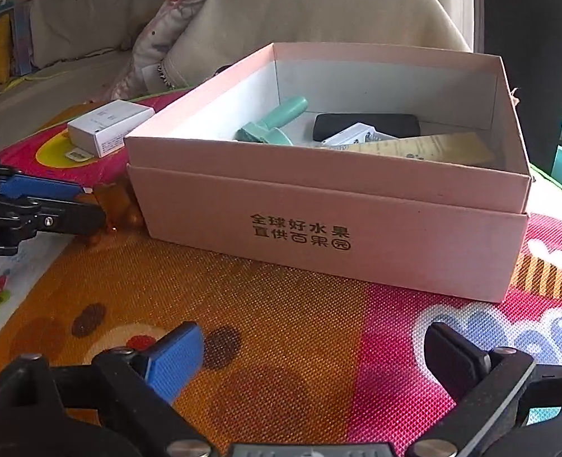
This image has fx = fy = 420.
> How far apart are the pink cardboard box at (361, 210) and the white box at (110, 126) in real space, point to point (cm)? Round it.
About 27 cm, straight-line.
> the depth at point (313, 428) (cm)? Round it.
Its depth is about 14 cm.
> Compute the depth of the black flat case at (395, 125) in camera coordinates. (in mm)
318 mm, roughly.
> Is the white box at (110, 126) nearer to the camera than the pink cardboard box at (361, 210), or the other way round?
The pink cardboard box, I think.
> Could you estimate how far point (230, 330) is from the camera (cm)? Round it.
I'd say 19 cm.
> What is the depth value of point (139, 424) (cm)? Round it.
Looks like 6 cm.
